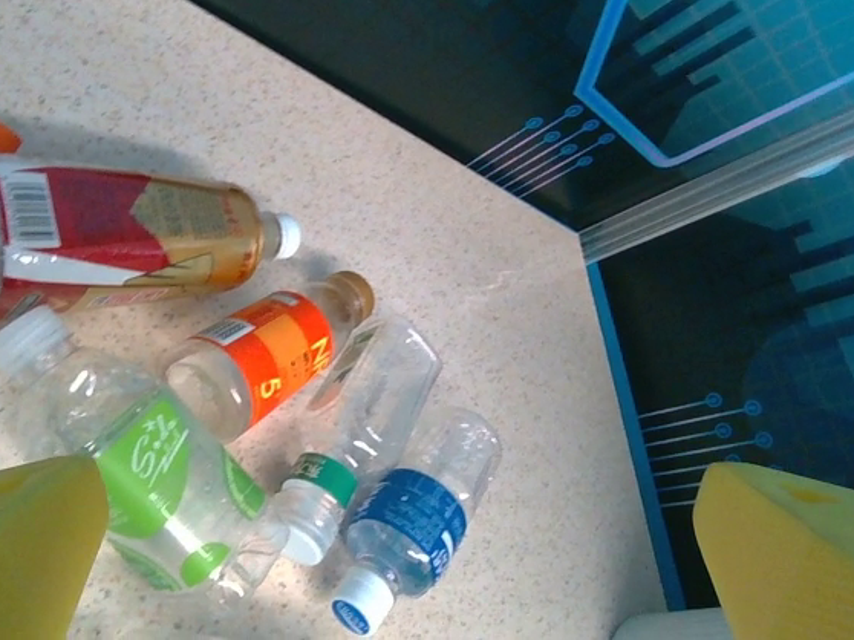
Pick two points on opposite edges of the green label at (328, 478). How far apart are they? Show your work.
True size ≈ 3.7 cm
Edge pixels: (298, 461), (354, 492)
Apparent size = sqrt((354 - 298)^2 + (492 - 461)^2) = 64 px
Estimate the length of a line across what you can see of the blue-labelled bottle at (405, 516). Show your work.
True size ≈ 6.0 cm
Edge pixels: (372, 492), (453, 551)
Apparent size = sqrt((453 - 372)^2 + (551 - 492)^2) = 100 px
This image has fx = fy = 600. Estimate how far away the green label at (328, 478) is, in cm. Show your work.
Depth = focal length * true size / apparent size = 600 * 3.7 / 64 = 34.7 cm
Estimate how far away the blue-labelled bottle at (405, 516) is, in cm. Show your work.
Depth = focal length * true size / apparent size = 600 * 6.0 / 100 = 36.0 cm
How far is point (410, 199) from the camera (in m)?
0.577
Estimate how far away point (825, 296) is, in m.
0.665
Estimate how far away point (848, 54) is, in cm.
59.1
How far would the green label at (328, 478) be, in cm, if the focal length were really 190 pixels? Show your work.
Depth = focal length * true size / apparent size = 190 * 3.7 / 64 = 11.0 cm
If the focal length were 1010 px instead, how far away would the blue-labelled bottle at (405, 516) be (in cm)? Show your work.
Depth = focal length * true size / apparent size = 1010 * 6.0 / 100 = 60.6 cm
